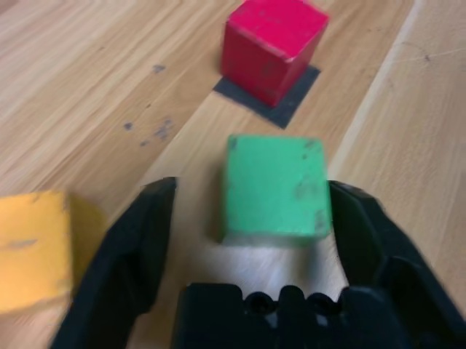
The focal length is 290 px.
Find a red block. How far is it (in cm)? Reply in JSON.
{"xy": [272, 35], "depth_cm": 13.5}
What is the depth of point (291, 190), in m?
0.107
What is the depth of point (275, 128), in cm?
16.1
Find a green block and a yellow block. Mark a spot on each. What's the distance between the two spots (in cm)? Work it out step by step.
Green block: at (277, 194), depth: about 10.6 cm
Yellow block: at (52, 230), depth: about 9.5 cm
Gap in the image plane: about 7.7 cm
Depth gap = 10.6 - 9.5 = 1.1 cm
Total distance = sqrt(gap in the image plane^2 + depth gap^2) = sqrt(7.7^2 + 1.1^2) = 7.8 cm
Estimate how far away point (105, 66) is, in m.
0.166
